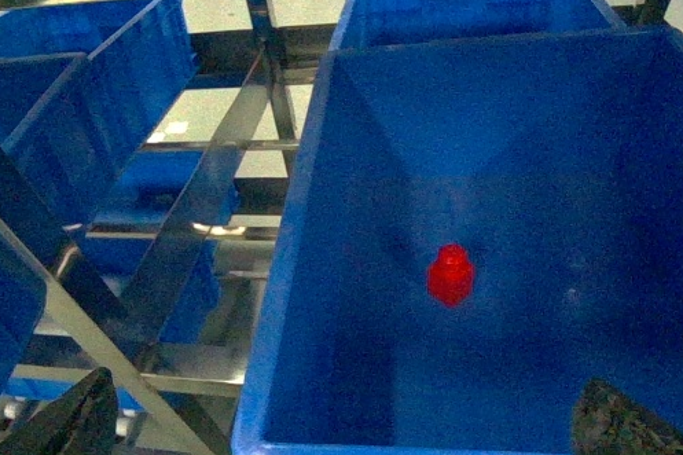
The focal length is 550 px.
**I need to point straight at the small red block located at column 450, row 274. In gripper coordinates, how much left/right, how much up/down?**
Right by 0.130 meters / down by 0.196 meters.

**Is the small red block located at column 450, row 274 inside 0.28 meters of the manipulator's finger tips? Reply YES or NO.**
NO.

